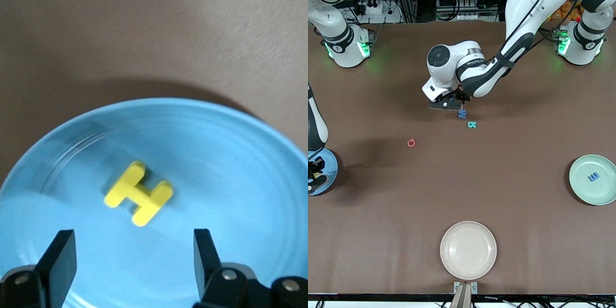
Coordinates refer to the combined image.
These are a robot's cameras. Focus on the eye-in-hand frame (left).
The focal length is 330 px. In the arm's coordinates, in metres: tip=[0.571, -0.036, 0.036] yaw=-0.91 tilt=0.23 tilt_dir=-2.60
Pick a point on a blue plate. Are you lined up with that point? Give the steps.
Blue plate: at (264, 198)
Where the gripper would land: (138, 210)
Offset right in the image ~ 0.074 m
Offset up in the image ~ 0.003 m
Image right, in the arm's axes = (cos(yaw), sin(yaw)) = (cos(-0.91), sin(-0.91)) = (0.614, -0.790)
Image up, in the arm's axes = (-sin(yaw), cos(yaw)) = (0.790, 0.614)
Move = offset right * image right + offset up * image up = 0.074 * (0.614, -0.790) + 0.003 * (0.790, 0.614) = (0.048, -0.057) m
New position = tip + move = (0.571, -0.036) + (0.048, -0.057) = (0.619, -0.093) m
Length of the move = sqrt(0.048**2 + (-0.057)**2) = 0.075 m
Lined up (within 0.02 m)? 0.075 >= 0.02, so no
